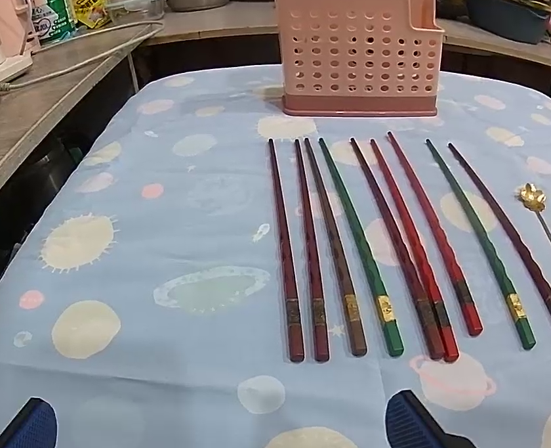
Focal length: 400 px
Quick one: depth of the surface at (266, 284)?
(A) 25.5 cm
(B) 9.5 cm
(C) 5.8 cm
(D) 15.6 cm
(A)
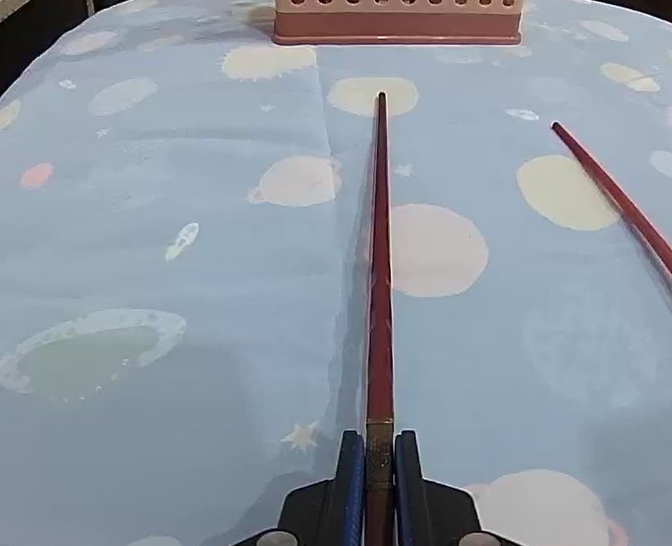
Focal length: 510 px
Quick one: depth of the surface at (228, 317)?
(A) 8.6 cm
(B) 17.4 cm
(B)
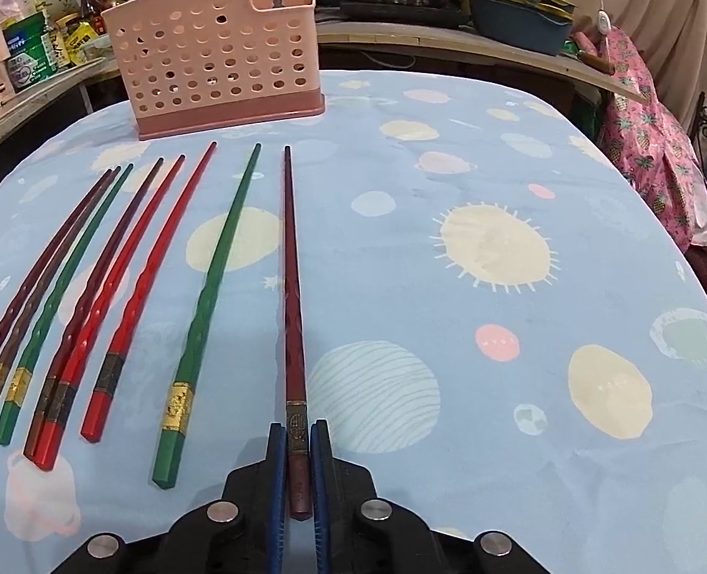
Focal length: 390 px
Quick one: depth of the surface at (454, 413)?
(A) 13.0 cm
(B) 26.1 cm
(A)
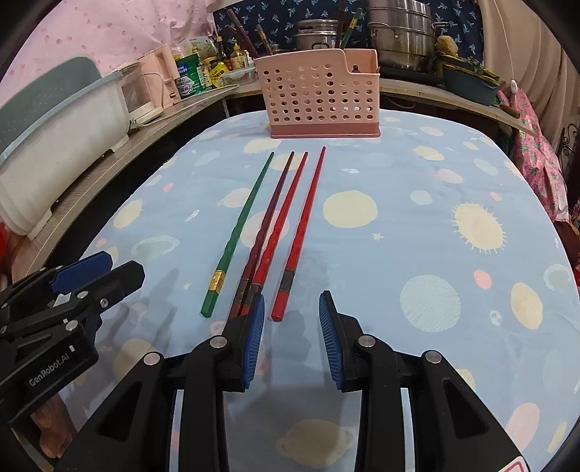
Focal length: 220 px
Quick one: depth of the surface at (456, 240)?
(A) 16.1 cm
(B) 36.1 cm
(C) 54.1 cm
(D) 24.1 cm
(A)
